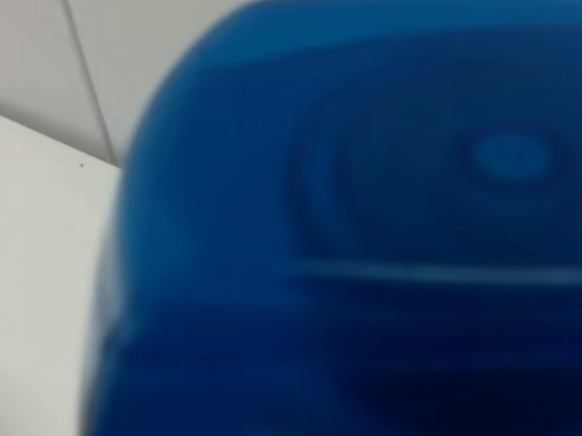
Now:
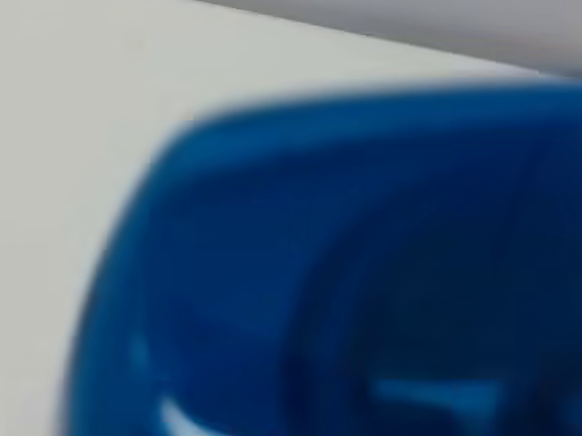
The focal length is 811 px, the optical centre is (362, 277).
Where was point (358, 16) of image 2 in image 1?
out of view
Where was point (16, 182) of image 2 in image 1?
out of view
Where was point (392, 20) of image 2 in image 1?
out of view
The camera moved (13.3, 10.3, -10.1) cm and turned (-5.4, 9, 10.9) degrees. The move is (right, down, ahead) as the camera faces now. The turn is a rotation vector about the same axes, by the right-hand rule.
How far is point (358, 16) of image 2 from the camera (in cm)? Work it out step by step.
Match in image 1: out of view, so can't triangulate
Estimated depth ≈ 33.8 cm
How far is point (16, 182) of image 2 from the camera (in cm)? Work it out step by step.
Match in image 1: out of view, so can't triangulate
Estimated depth ≈ 26.7 cm
